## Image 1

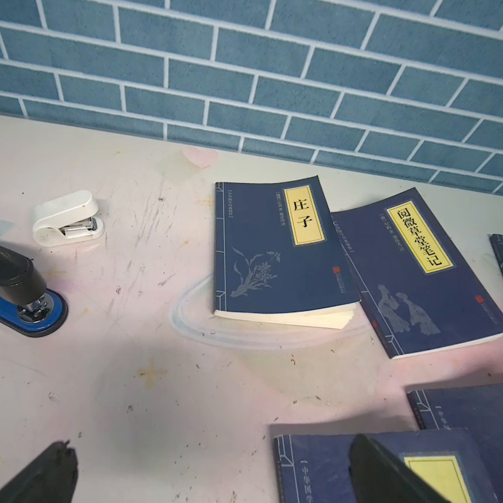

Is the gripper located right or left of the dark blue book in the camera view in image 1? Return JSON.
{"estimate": "left"}
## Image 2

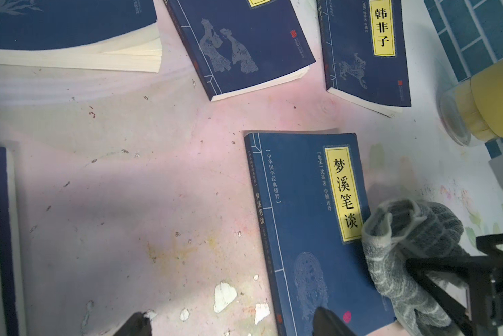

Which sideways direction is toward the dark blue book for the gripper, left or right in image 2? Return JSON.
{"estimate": "right"}
